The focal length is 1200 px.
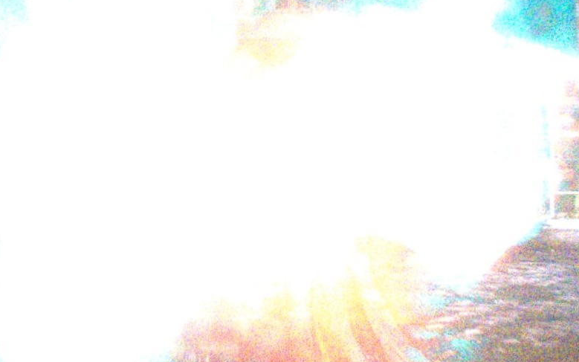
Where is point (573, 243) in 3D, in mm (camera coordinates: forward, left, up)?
(13714, -3132, -647)

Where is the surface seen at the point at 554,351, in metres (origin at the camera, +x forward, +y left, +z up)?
(7.61, -1.61, -0.99)

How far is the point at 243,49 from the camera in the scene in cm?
4111

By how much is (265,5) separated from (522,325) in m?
33.3

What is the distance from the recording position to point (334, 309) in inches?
387

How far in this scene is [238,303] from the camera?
911 cm

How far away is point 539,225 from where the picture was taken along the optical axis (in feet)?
55.8

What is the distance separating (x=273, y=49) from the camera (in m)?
41.1

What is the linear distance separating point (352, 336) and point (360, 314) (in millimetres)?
795

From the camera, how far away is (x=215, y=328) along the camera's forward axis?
9086 mm

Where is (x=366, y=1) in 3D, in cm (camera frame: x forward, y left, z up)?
(4097, -259, 582)

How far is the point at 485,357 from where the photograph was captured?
24.2ft

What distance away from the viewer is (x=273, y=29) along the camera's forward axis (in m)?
41.0

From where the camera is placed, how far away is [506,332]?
27.2ft
